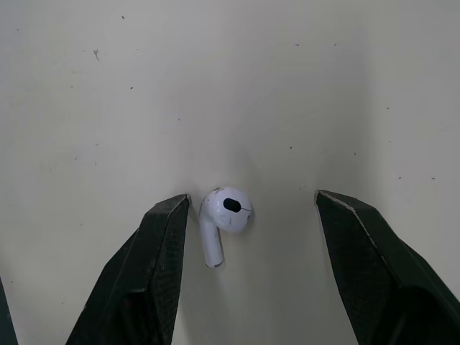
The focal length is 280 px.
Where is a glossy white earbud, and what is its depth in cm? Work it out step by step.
Location: (226, 210)
Opposite edges: (204, 253), (236, 189)
Apparent size = √((236 − 204)² + (253 − 189)²) = 72 px
Actual size ≈ 2.6 cm
Distance from the camera = focal length × actual size ÷ apparent size = 280 × 2.6 ÷ 72 = 10.1 cm
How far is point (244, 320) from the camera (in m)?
0.108
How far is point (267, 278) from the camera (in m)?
0.105
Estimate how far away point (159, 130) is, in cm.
10.0
